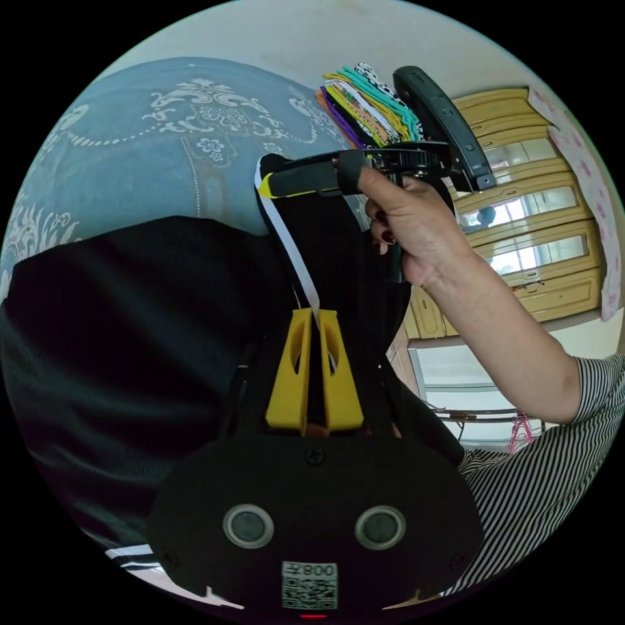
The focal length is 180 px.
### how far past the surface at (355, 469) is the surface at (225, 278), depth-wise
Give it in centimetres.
around 10.0 centimetres

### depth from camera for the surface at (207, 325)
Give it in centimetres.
around 12.8 centimetres

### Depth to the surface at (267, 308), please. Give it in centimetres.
around 16.9 centimetres

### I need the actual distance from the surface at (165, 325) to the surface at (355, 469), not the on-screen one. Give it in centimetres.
around 14.3 centimetres

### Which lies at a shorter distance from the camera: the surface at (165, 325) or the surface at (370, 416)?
the surface at (370, 416)

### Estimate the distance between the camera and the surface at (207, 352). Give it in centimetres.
around 12.4 centimetres

